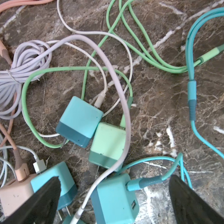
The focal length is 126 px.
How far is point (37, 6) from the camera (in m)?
0.184
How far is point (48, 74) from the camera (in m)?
0.181
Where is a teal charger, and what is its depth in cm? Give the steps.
Position in the image: (116, 199)
Edges: (93, 207), (136, 196)
Span in the image = sqrt((136 - 93)**2 + (207 - 196)**2) = 44 px
True span ~ 4.9 cm
Depth = focal length * true span / span in the image = 126 * 4.9 / 44 = 14.0 cm
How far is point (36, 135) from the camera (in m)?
0.136
